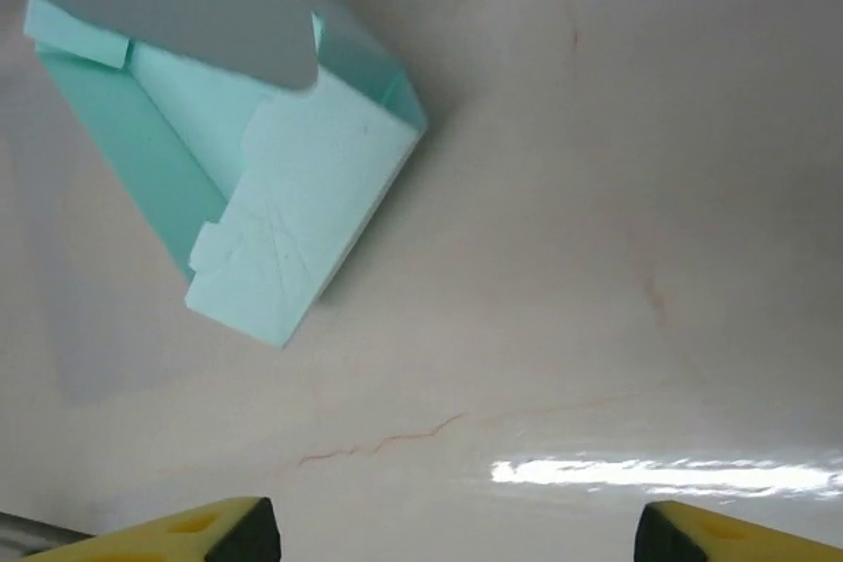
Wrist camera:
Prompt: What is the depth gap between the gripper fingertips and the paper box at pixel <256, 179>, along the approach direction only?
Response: ~0.098 m

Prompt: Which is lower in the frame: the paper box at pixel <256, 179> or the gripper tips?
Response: the gripper tips

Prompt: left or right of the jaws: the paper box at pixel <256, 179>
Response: left

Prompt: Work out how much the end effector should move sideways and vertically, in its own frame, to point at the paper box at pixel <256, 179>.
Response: 0.060 m to the left and 0.038 m up

